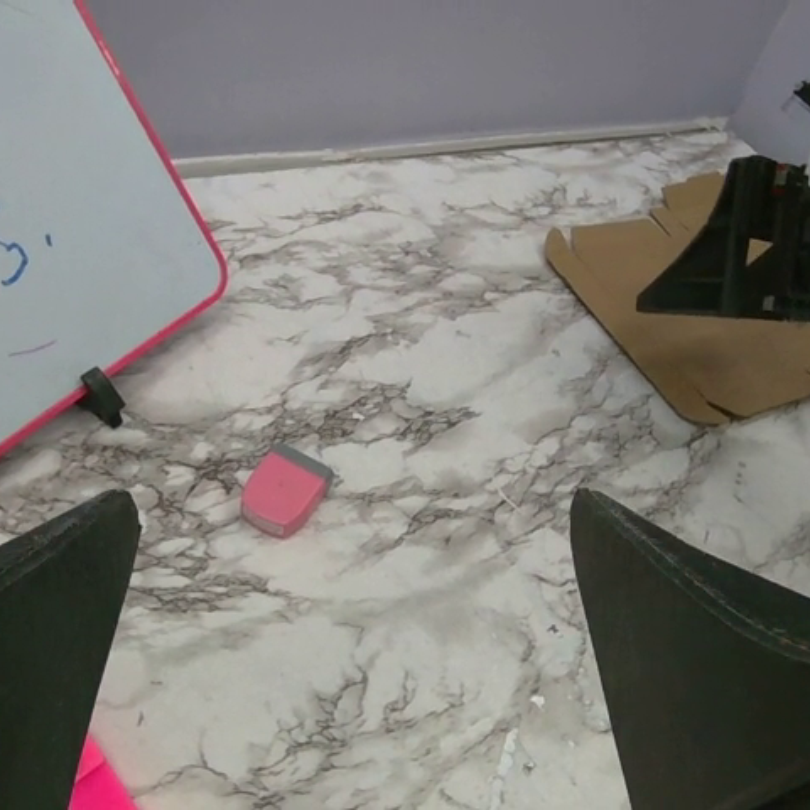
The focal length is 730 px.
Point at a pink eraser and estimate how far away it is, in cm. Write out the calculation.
Position in the image: (287, 485)
Edge pixels: (260, 527), (307, 455)
Size in the image = √((307 − 260)² + (527 − 455)²) = 86 px
True size ≈ 5.5 cm
Distance = focal length × true size ÷ size in the image = 730 × 5.5 ÷ 86 = 46.7 cm
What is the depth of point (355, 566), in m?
0.448
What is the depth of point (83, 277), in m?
0.463
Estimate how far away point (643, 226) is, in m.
0.739
